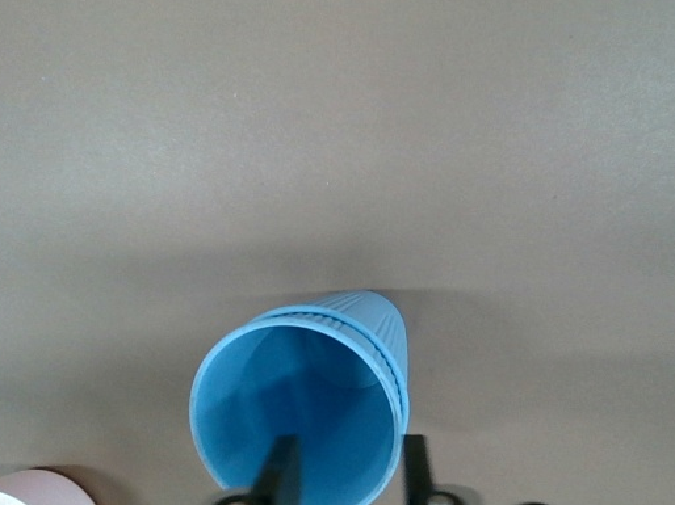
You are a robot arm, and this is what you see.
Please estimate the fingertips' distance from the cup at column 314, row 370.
Distance from the fingertips to the cup at column 314, row 370: 14.6 centimetres.
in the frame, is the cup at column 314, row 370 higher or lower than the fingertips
In the frame, the cup at column 314, row 370 appears higher than the fingertips.
